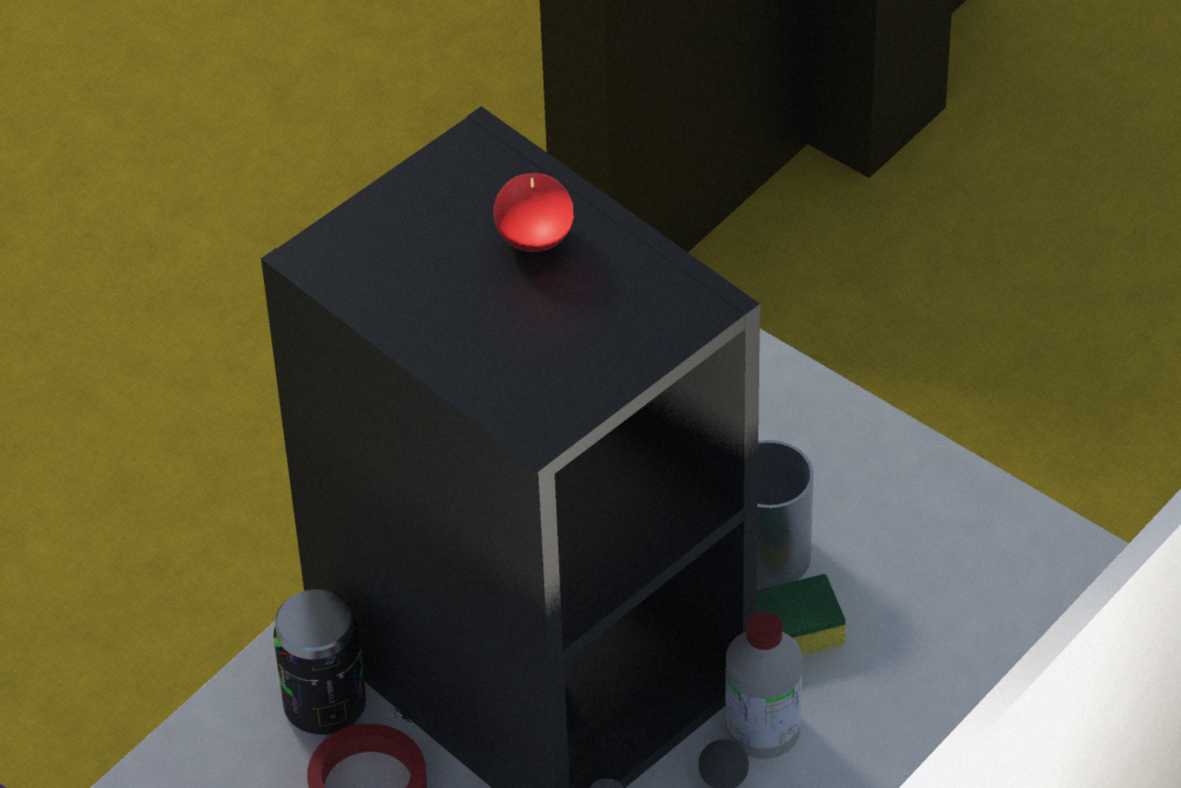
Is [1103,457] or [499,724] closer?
[499,724]

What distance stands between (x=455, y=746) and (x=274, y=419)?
4.059ft

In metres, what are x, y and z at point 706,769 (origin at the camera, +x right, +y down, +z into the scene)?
(0.097, 0.316, 3.212)

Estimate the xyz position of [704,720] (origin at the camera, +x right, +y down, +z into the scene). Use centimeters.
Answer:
(9.8, 28.0, 328.1)

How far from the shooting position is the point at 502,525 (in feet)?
9.65

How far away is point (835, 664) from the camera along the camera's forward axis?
10.899 feet

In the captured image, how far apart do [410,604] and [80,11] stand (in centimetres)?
193.6

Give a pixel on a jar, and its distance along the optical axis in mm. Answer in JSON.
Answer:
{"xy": [319, 662], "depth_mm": 3207}

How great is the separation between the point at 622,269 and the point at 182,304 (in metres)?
1.66

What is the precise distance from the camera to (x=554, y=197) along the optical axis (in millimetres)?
2959

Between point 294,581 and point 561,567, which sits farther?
point 294,581

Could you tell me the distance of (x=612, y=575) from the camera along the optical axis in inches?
121.07

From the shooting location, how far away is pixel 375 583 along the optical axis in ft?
10.45

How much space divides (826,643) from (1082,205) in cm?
143.3

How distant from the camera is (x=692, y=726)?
327.1 cm

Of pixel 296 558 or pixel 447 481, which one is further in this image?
pixel 296 558

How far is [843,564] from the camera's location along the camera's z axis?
11.142ft

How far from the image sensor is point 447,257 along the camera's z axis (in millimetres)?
2992
